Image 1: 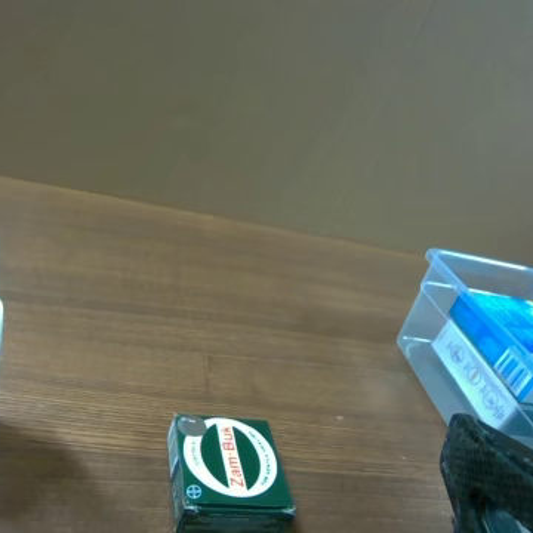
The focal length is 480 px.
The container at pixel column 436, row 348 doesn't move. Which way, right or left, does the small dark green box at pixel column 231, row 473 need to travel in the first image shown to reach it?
right
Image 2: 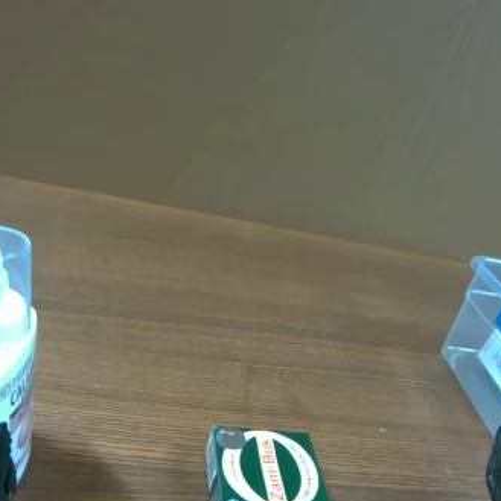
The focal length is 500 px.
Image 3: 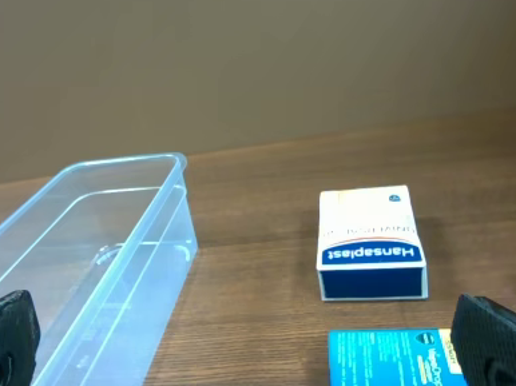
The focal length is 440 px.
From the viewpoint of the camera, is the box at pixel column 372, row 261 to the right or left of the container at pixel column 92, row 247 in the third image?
right
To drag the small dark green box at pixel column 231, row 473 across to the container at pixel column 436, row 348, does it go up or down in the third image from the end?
up
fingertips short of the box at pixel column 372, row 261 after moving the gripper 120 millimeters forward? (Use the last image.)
yes
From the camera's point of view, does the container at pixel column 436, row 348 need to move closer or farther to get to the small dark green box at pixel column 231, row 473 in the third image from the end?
closer
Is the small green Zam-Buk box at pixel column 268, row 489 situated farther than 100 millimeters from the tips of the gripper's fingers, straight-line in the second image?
yes
